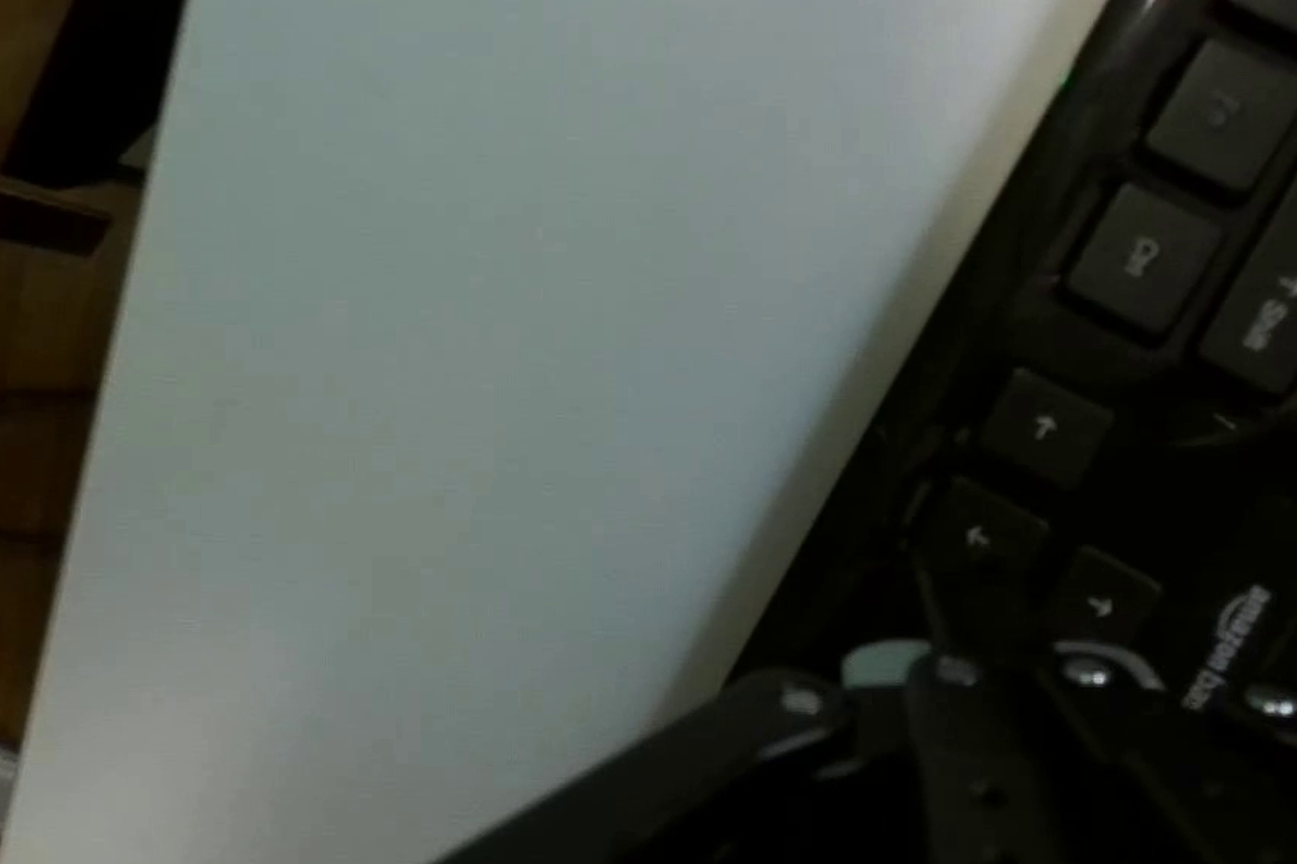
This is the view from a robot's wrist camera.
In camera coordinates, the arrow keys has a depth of 0.17 metres.
